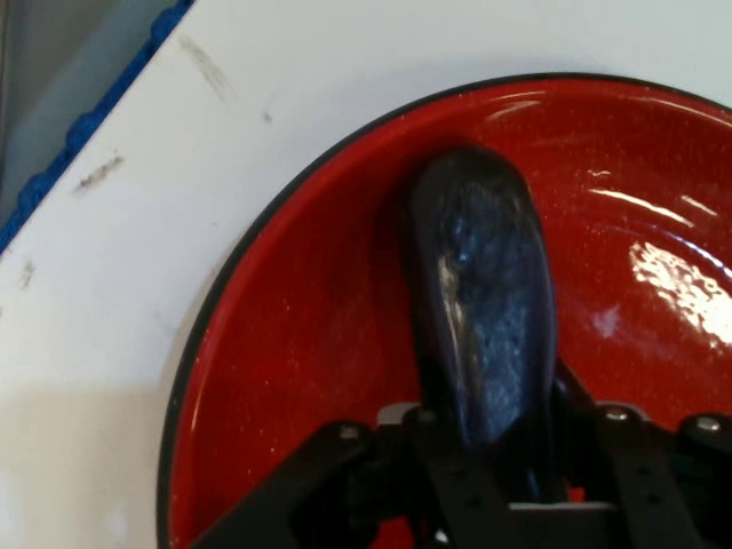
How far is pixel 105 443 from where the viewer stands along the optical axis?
210 millimetres

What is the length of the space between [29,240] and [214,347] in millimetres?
75

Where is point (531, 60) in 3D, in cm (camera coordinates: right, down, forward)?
(6.2, -8.0, 26.1)

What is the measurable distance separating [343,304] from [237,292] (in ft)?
0.12

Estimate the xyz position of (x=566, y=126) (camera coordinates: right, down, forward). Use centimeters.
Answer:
(6.5, -4.8, 22.8)

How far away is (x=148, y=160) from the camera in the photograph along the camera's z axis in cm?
23.6

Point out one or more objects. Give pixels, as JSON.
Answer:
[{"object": "eggplant", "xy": [485, 310]}]

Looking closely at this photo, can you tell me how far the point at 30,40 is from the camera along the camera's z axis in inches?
17.59

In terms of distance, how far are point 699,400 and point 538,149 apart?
0.320 feet

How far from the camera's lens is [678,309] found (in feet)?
0.77

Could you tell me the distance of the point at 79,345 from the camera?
8.53 inches

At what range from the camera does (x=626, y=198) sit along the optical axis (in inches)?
9.46

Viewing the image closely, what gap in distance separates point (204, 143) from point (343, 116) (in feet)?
0.16

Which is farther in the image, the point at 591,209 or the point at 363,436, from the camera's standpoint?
the point at 591,209

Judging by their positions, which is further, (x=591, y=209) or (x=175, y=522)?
(x=591, y=209)

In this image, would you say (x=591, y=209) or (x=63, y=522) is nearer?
(x=63, y=522)

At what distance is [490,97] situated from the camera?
218 mm

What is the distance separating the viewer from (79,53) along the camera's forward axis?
0.47 meters
